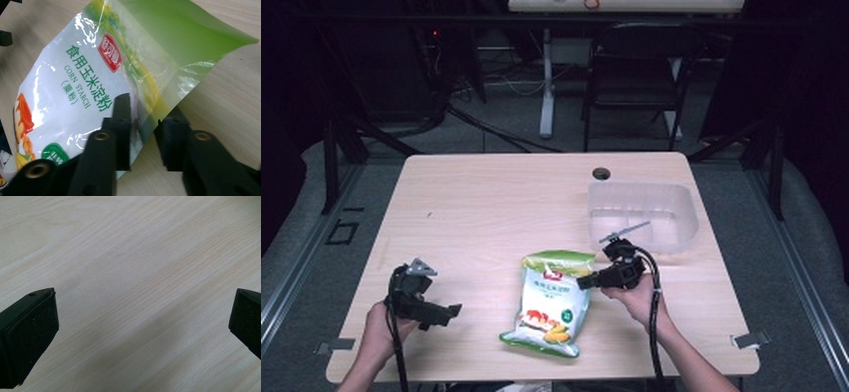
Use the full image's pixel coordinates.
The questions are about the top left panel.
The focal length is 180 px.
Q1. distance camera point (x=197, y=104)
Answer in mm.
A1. 141 mm

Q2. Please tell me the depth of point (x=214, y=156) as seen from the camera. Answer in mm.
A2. 61 mm

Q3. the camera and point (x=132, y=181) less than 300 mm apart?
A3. Yep

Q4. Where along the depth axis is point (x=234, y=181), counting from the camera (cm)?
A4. 5.0 cm

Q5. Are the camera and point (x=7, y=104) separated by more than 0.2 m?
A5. Yep

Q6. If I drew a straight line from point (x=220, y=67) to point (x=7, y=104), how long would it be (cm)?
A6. 30.2 cm

